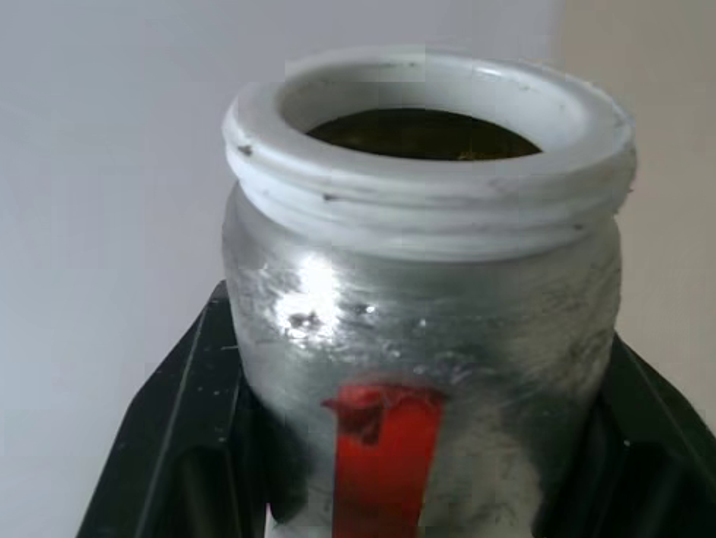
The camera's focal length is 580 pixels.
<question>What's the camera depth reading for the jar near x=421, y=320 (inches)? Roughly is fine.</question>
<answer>2 inches</answer>
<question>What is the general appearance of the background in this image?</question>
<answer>Plain, pale grey and beige</answer>
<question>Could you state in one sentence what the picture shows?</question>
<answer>The picture shows a close view of an open, worn silver container with a white rim and a red strip on its front, positioned between the dark fingers of a gripper.</answer>
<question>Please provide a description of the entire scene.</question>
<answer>A scuffed, silver-coloured cylindrical container with an open white rim occupies the centre of the view, and its interior appears dark. A red strip runs down its front, and dark gripper fingers are visible on either side of it. The background is plain, with a pale grey area on the left and a beige area on the right.</answer>
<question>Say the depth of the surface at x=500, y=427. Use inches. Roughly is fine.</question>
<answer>2 inches</answer>
